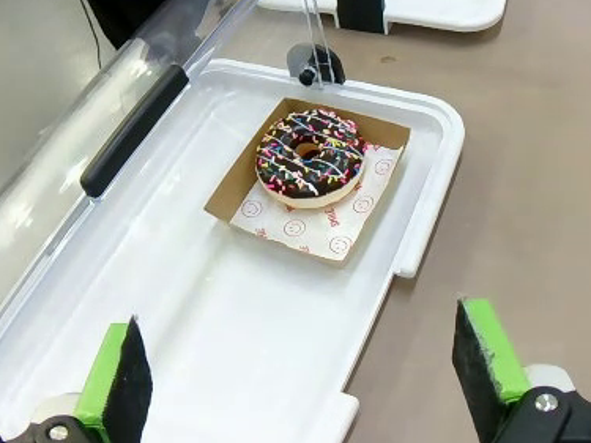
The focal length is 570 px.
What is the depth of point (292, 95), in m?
0.56
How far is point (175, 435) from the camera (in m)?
0.37
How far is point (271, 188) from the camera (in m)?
0.47
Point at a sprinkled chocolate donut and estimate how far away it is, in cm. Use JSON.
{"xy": [309, 163], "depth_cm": 47.0}
